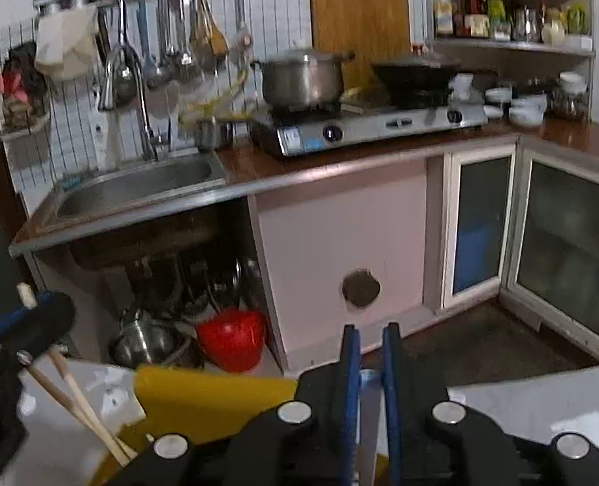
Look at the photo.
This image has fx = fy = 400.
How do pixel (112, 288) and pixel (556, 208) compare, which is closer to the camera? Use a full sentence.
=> For pixel (112, 288) versus pixel (556, 208), closer to the camera is pixel (556, 208).
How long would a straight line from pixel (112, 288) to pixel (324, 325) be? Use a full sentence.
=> A string stretched from pixel (112, 288) to pixel (324, 325) would measure 0.87 m.
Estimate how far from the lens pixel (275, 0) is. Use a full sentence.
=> From the viewpoint of this photo, pixel (275, 0) is 1.27 m away.
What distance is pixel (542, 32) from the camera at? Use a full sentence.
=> From the lens, pixel (542, 32) is about 1.23 m away.
